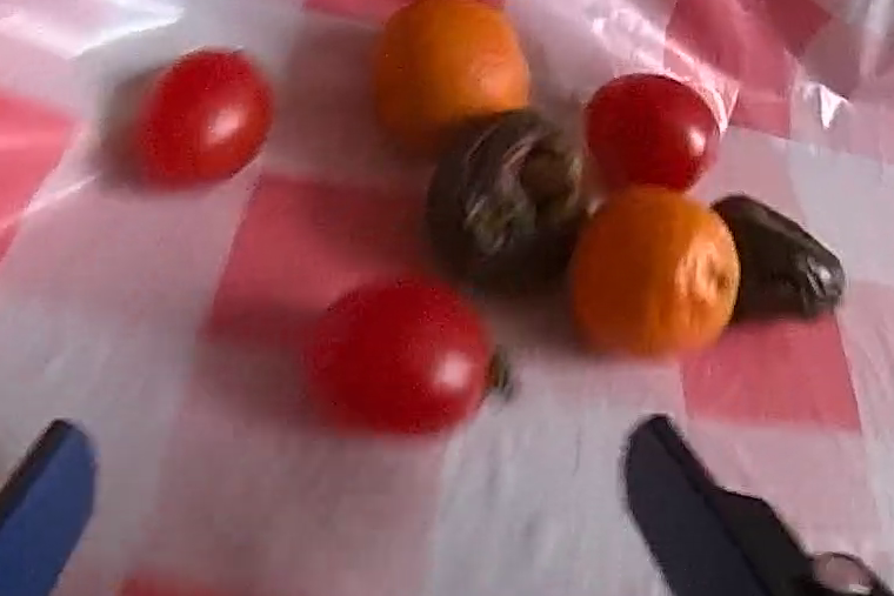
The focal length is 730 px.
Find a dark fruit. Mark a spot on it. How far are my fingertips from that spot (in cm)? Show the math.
Where the fingertips would meet: at (361, 423), depth: about 13.1 cm
Dark fruit: at (505, 211), depth: about 15.8 cm
Forward = object depth - fingertip depth = 15.8 - 13.1 = 2.7 cm
Right of the fingertips: about 3.2 cm
Down from the fingertips: about -4.0 cm
Total distance = sqrt(forward^2 + right^2 + down^2) = sqrt(2.7^2 + 3.2^2 + (-4.0)^2) = 5.8 cm
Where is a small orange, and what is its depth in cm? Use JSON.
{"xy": [655, 263], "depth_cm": 14.1}
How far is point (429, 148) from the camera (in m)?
0.181
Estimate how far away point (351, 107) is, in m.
0.206
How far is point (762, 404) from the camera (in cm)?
15.7
